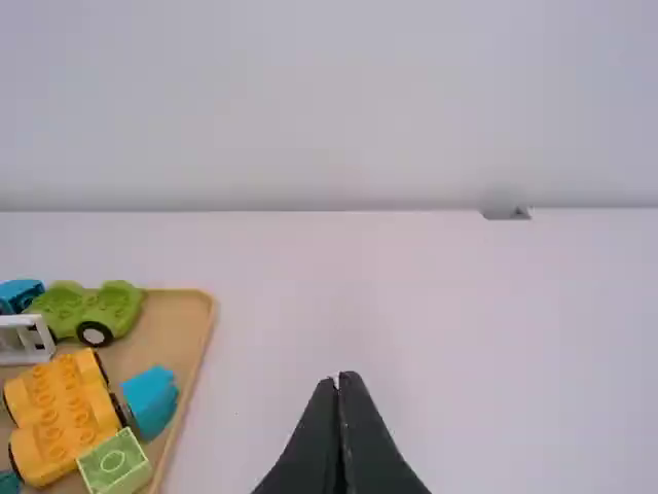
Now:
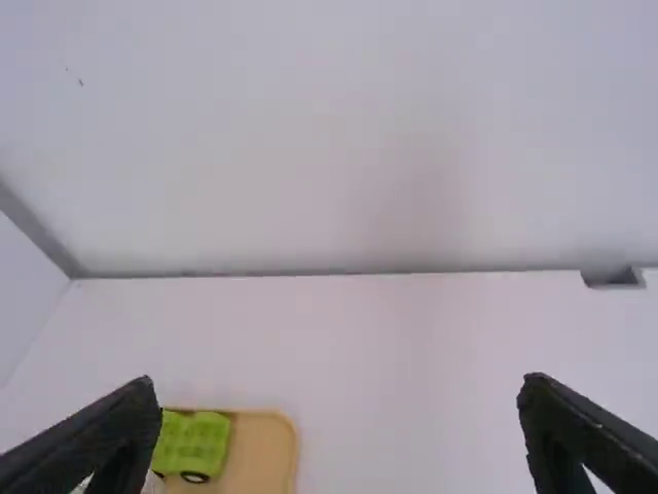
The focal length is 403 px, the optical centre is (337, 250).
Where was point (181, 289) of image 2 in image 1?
[99, 217]
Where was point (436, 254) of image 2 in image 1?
[357, 194]
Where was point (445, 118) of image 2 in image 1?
[365, 46]
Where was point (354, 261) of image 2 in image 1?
[281, 200]
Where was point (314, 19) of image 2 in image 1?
out of view
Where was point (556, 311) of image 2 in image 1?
[461, 230]
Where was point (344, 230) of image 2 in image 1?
[274, 161]
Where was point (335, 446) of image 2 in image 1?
[255, 316]
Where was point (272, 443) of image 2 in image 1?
[187, 315]
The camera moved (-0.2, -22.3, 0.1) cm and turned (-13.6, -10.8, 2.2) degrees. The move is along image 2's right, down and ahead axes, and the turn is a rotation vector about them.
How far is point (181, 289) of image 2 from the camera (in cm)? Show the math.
Same point in image 1: (99, 217)
Lens distortion: small
Without the rotation = (99, 217) rotated by (13.6, 10.8, -2.2) degrees = (182, 132)
Shift in y = 132 - 289 = -157 px
Pixels from centre = 132 - 250 = -118 px
Depth = (focal length * move down - pixels from centre * move ahead) / shift = (403 * (-22.3) - (-118) * 0.1) / (-157) = (-8986.9 - (-11.8)) / (-157) = -8975.1 / (-157) = 57.2 cm
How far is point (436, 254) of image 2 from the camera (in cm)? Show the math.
Same point in image 1: (357, 194)
Lens distortion: small
Without the rotation = (357, 194) rotated by (13.6, 10.8, -2.2) degrees = (435, 85)
Shift in y = 85 - 254 = -169 px
Pixels from centre = 85 - 250 = -165 px
Depth = (focal length * move down - pixels from centre * move ahead) / shift = (403 * (-22.3) - (-165) * 0.1) / (-169) = (-8986.9 - (-16.5)) / (-169) = -8970.4 / (-169) = 53.1 cm
